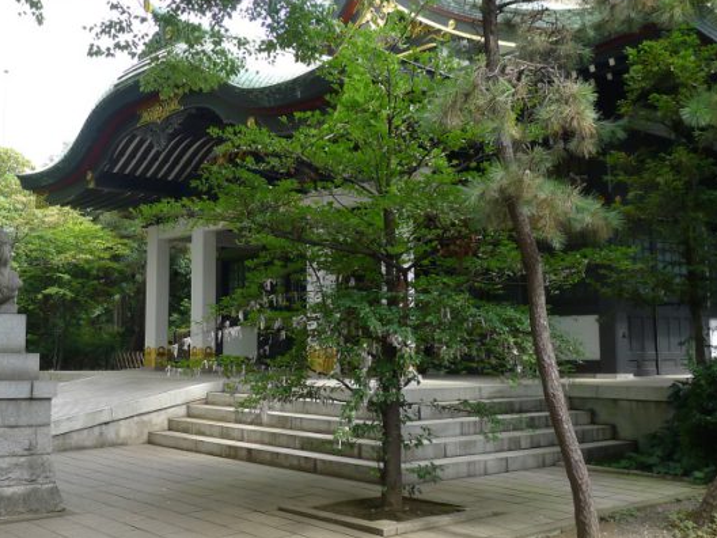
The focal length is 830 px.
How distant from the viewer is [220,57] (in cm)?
789

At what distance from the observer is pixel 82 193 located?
16671 mm

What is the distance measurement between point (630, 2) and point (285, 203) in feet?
9.64

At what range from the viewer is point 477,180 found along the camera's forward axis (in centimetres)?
620

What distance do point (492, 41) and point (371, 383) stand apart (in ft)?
9.45

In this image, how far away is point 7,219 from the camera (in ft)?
76.3

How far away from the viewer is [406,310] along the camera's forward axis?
655 cm

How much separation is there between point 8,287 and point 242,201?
2.23 m

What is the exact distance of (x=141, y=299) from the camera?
26250 mm

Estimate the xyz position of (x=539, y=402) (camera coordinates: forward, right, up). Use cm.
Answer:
(1118, 229, -171)

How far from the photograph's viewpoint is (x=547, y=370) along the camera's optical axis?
597 centimetres

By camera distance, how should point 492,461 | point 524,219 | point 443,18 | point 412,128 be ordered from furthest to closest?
point 443,18 → point 492,461 → point 412,128 → point 524,219

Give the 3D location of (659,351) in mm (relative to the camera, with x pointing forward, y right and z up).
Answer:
(13483, 4528, -1239)

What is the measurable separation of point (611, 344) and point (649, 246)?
171 centimetres

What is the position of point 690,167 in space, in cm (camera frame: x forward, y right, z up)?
(1035, 385, 120)

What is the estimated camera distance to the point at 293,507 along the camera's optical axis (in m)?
7.35

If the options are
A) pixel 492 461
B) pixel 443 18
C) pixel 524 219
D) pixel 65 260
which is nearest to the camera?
pixel 524 219

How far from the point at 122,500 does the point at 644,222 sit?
7331 millimetres

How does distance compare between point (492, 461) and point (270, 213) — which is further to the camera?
point (492, 461)

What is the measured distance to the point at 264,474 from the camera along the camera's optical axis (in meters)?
9.13

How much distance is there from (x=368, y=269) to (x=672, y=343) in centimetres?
825

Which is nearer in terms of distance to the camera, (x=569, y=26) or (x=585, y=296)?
(x=569, y=26)

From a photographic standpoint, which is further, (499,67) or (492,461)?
(492,461)
